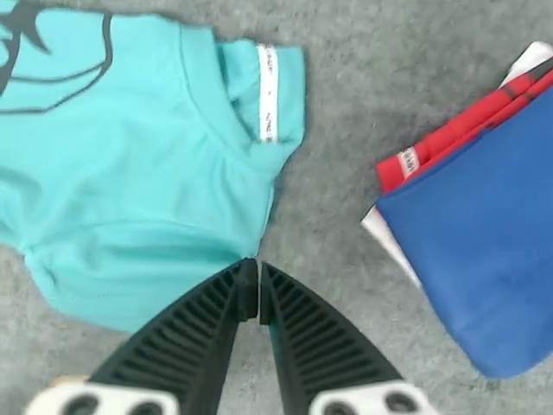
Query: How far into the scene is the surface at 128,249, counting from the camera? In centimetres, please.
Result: 24.4
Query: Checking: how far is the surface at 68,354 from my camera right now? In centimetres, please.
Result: 26.5
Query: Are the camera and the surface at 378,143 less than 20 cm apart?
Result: no
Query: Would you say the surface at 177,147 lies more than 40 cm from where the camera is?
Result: no
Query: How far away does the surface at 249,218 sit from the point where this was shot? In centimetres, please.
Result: 24.7
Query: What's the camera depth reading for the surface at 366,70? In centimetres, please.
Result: 25.5
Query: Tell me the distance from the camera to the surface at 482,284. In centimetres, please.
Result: 23.2
